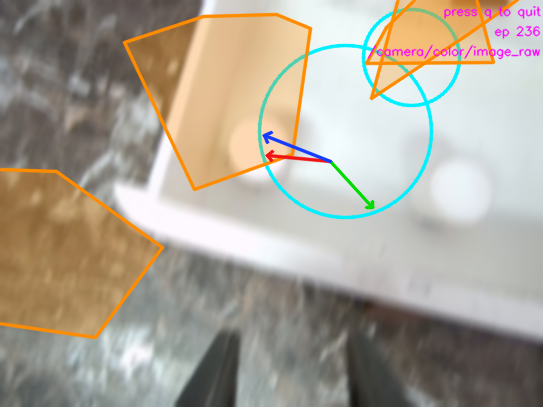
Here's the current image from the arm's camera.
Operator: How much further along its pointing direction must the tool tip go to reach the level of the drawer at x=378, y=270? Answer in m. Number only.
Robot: 0.038
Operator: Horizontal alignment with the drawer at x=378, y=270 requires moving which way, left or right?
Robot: right
